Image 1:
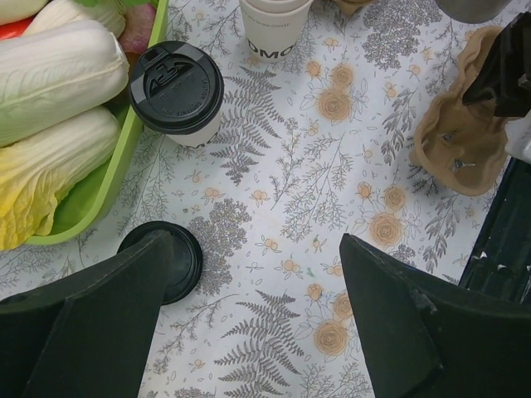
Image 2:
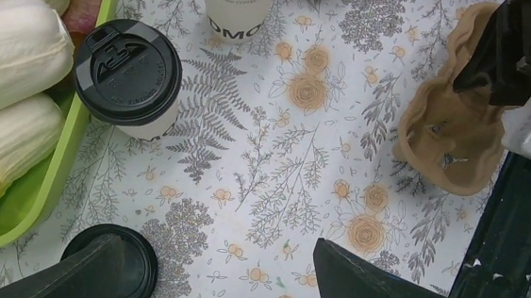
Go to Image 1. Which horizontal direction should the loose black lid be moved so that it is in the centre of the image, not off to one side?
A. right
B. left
A
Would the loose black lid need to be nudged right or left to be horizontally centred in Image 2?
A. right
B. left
A
